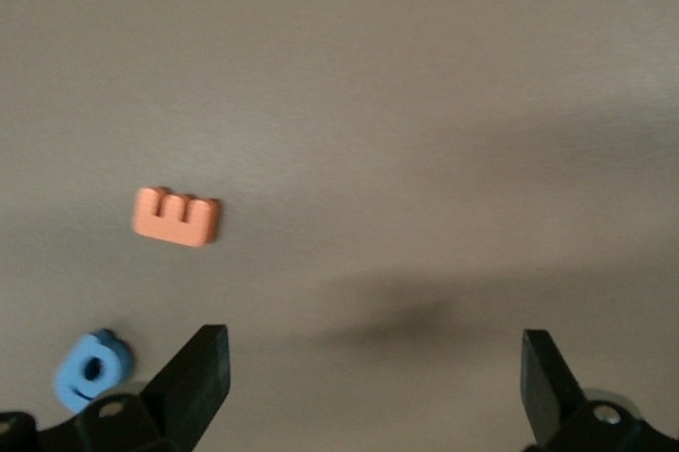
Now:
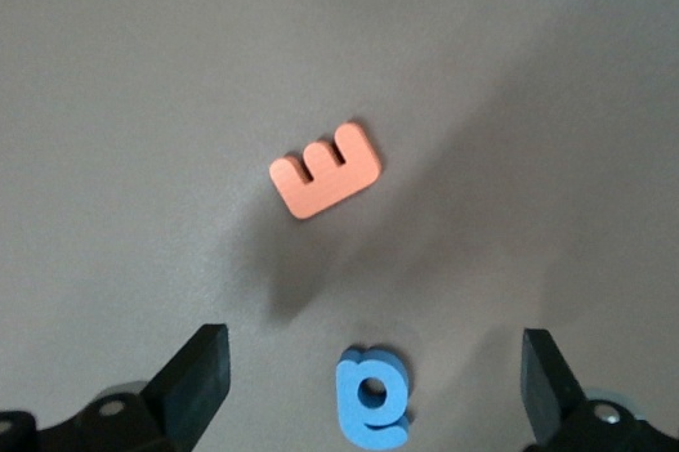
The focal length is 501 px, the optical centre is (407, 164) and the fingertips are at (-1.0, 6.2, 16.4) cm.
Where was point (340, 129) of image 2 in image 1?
[199, 201]
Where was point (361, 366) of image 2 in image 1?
[99, 347]
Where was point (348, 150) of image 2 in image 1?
[194, 216]
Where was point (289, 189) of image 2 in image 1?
[140, 210]
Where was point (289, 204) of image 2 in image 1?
[134, 218]
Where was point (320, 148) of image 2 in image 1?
[177, 202]
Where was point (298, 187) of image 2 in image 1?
[147, 213]
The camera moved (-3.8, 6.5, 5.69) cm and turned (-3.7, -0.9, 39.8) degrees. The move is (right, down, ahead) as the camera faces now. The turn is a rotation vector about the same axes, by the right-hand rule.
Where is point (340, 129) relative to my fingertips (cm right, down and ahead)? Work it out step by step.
Match in image 1: (199, 201)
Lens distortion: small
With the camera's turn undone = (199, 201) rotated by (3.7, 0.9, -39.8) degrees = (270, 291)
Shift in y = 291 - 129 = 162 px
Pixels from centre = 291 - 164 = 127 px
Depth = (focal length * move down - pixels from centre * move ahead) / shift = (501 * 6.5 - 127 * 5.69) / 162 = (3256.5 - 722.63) / 162 = 2533.87 / 162 = 15.6 cm
Right of the camera = (x - centre x) * depth / focal length = (340 - 407) * 15.6 / 501 = -2.1 cm
Down from the camera = (y - centre y) * depth / focal length = (129 - 164) * 15.6 / 501 = -1.1 cm
From the fingertips = (right, down, depth) - fingertips = (-2.1, -1.1, 15.6) - (-1.0, 6.2, 16.4) = (-1.1, -7.3, -0.8) cm
Would the fingertips close on that exact spot? no
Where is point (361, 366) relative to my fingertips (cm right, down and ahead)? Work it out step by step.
Match in image 1: (99, 347)
Lens distortion: small
With the camera's turn undone = (99, 347) rotated by (3.7, 0.9, -39.8) degrees = (289, 457)
Shift in y = 457 - 366 = 91 px
Pixels from centre = 457 - 164 = 293 px
Depth = (focal length * move down - pixels from centre * move ahead) / shift = (501 * 6.5 - 293 * 5.69) / 91 = (3256.5 - 1667.17) / 91 = 1589.33 / 91 = 17.5 cm
Right of the camera = (x - centre x) * depth / focal length = (361 - 407) * 17.5 / 501 = -1.6 cm
Down from the camera = (y - centre y) * depth / focal length = (366 - 164) * 17.5 / 501 = 7.1 cm
From the fingertips = (right, down, depth) - fingertips = (-1.6, 7.1, 17.5) - (-1.0, 6.2, 16.4) = (-0.6, 0.9, 1.1) cm
Would the fingertips close on that exact spot? maybe
